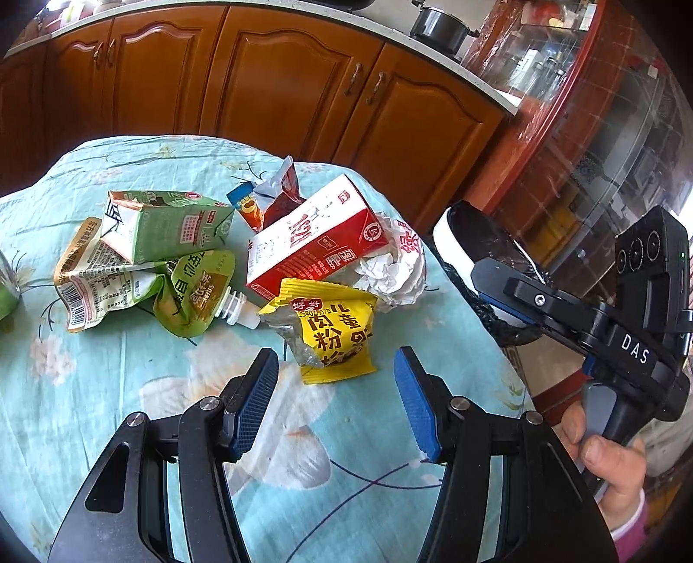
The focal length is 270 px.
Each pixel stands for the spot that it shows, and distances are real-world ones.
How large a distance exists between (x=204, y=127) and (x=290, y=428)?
2.857ft

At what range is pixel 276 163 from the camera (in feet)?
1.022

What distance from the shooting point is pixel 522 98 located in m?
0.593

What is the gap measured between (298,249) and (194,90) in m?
0.809

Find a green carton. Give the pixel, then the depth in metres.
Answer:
[170, 225], 0.127 metres

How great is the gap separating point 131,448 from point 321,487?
9.7cm

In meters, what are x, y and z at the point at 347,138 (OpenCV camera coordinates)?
(0.043, -0.441, 0.724)

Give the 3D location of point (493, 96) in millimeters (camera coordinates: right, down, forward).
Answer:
(478, -563, 542)

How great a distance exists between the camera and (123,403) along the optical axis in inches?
3.88

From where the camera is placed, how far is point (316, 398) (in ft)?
0.470

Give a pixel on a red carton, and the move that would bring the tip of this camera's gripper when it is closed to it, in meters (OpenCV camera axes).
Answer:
(315, 247), offset (-0.009, -0.055, 0.014)

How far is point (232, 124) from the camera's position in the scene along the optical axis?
67.0 cm

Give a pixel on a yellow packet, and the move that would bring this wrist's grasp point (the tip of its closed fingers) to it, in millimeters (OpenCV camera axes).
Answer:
(334, 333), offset (1, -12, -5)

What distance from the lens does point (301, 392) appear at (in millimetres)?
143

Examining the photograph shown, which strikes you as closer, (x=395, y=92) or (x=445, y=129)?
(x=395, y=92)

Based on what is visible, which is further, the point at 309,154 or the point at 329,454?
the point at 309,154

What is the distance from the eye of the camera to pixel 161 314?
0.123 metres

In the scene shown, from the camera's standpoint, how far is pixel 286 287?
0.438 feet

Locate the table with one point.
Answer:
[86, 411]

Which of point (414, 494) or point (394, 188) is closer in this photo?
point (414, 494)

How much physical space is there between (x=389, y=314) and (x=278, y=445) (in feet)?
0.416
